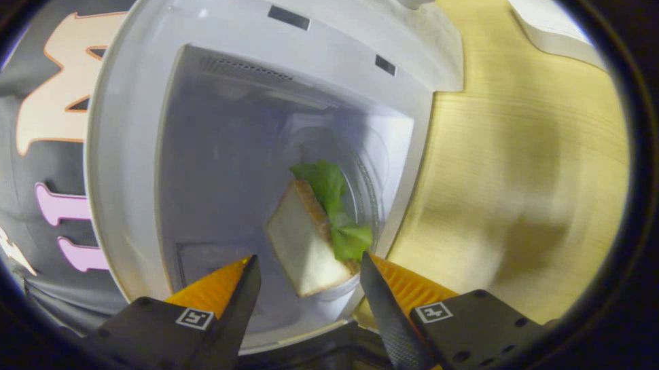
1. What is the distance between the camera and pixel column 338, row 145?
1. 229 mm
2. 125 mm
1
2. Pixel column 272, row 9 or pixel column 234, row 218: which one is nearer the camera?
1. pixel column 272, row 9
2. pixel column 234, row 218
1
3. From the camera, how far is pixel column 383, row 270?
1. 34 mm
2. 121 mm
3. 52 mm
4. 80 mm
2
